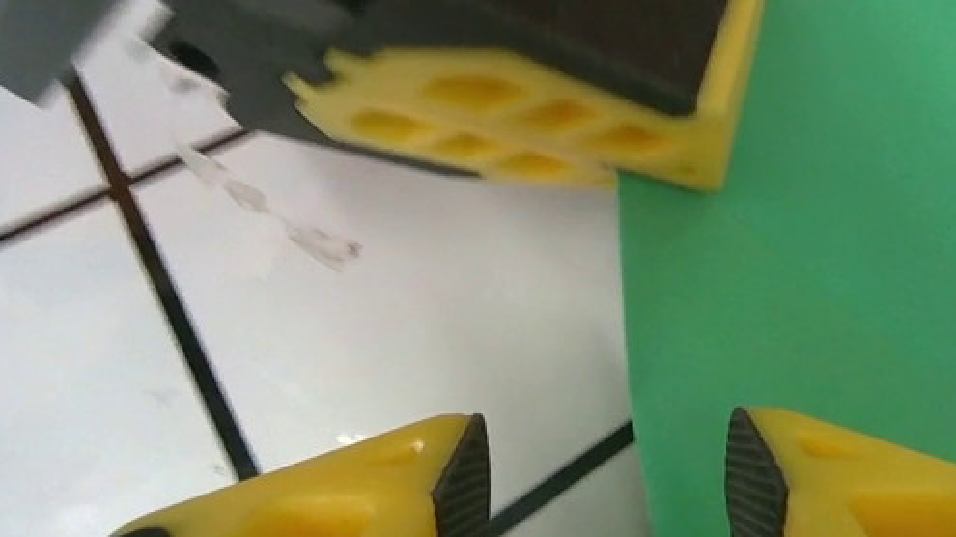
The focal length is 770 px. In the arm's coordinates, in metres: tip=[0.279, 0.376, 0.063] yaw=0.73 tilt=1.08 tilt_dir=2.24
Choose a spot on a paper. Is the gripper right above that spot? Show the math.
Paper: pixel (885, 203)
Going straight down, the gripper lands at: (584, 530)
Offset right in the image ≈ 0.062 m
Offset up in the image ≈ 0.060 m
Image right, in the arm's axes = (cos(yaw), sin(yaw)) = (cos(0.73), sin(0.73)) = (0.745, 0.667)
Image up, in the arm's axes = (-sin(yaw), cos(yaw)) = (-0.667, 0.745)
Move = offset right × image right + offset up × image up = 0.062 × (0.745, 0.667) + 0.060 × (-0.667, 0.745) = (0.006, 0.086) m
New position = tip + move = (0.279, 0.376) + (0.006, 0.086) = (0.285, 0.462) m
Length of the move = √(0.006² + 0.086²) = 0.086 m
Lined up (within 0.02 m)? 0.086 ≥ 0.02, so no
